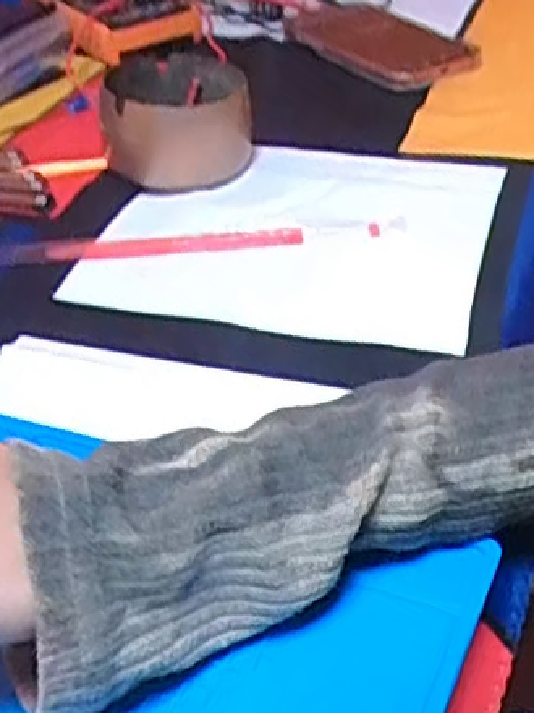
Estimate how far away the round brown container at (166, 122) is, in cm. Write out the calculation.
Edges: (101, 122), (252, 122)
Physical size ≈ 9.0 cm
Apparent size = 252 - 101 = 151 px
Focal length ≈ 970 px
Depth = focal length * physical size / apparent size = 970 * 9.0 / 151 = 57.8 cm
